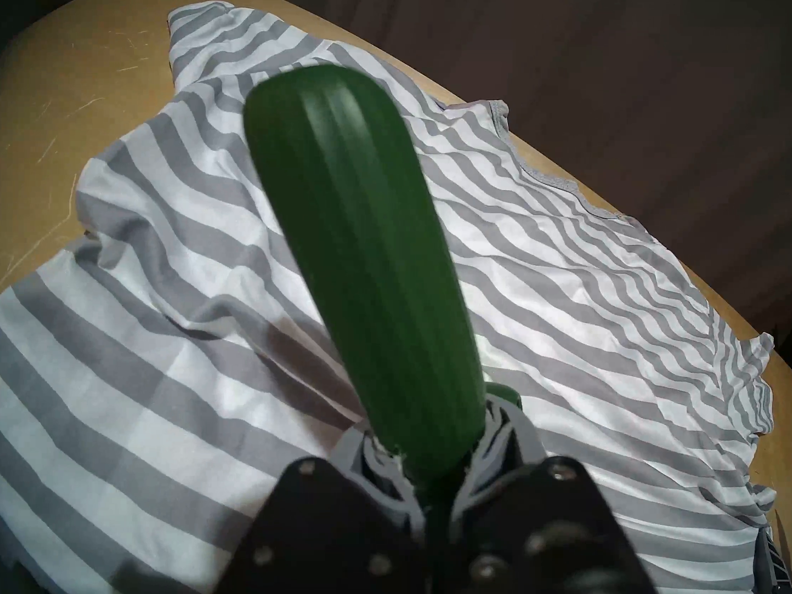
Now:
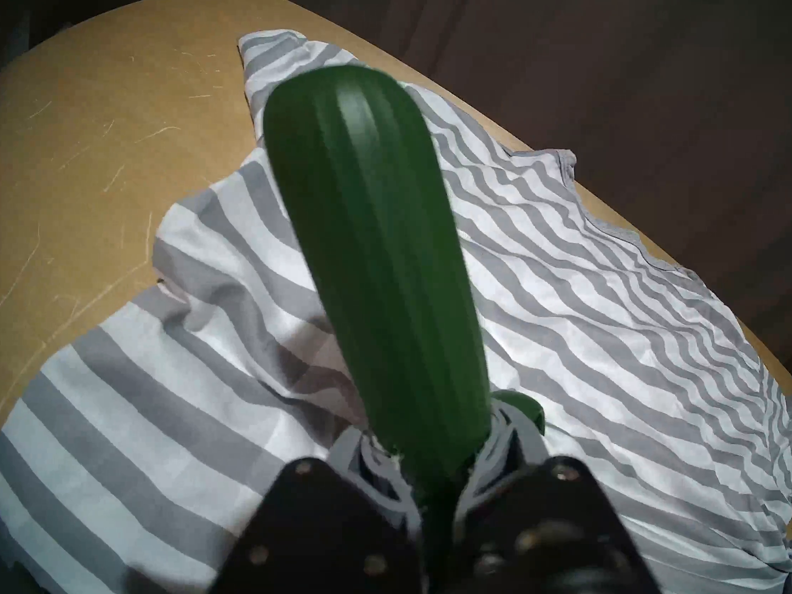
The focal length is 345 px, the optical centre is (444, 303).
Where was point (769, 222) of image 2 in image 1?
[723, 179]
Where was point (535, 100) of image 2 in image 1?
[485, 65]
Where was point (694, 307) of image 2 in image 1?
[635, 252]
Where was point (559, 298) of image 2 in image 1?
[486, 240]
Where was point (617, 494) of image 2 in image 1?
[546, 424]
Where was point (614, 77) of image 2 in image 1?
[562, 39]
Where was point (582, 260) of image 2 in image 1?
[514, 206]
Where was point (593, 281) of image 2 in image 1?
[524, 224]
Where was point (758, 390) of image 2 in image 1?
[708, 332]
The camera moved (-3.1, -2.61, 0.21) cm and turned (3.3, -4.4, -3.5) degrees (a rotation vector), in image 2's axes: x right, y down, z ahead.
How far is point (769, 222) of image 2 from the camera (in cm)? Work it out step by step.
Match in image 1: (723, 179)
Lens distortion: too large to triangulate
Estimated depth ≈ 79.6 cm
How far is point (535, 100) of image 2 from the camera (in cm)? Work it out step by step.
Match in image 1: (485, 65)
Lens distortion: too large to triangulate
Estimated depth ≈ 85.2 cm
